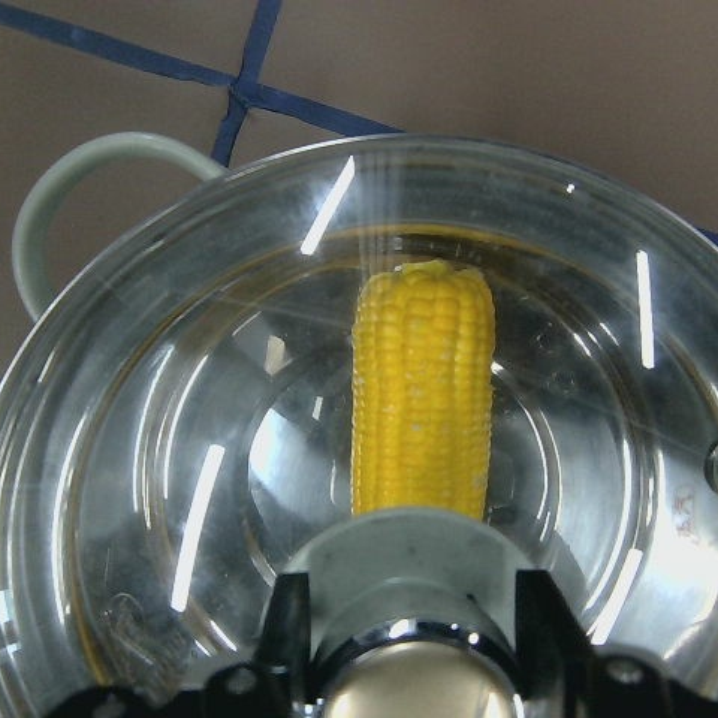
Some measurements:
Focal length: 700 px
From the fingertips, how far forward (along the gripper axis) is the corn near (424, 332) in centimeters? A rough figure will do. Answer: approx. 7 cm
In the gripper's frame of reference, is the corn near (424, 332) up or down from the jaws' axis, and how much in centimeters? A rough figure will do. Answer: up 6 cm
